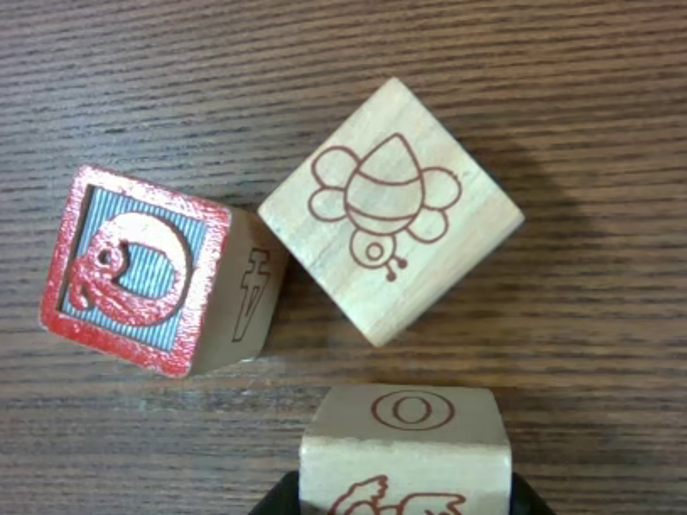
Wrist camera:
Operator: If the red-faced cube located at (166, 271) were picked up and set down at the pale wooden cube located at (405, 444), which way would it have moved across the image: left or right?
A. right B. left
Robot: A
Operator: Is the width of the red-faced cube located at (166, 271) larger than 0.013 m?
A. No B. Yes
Robot: B
Operator: In this photo, which way must the red-faced cube located at (166, 271) travel vertically to reach the pale wooden cube located at (405, 444): up or down?
A. up B. down
Robot: B
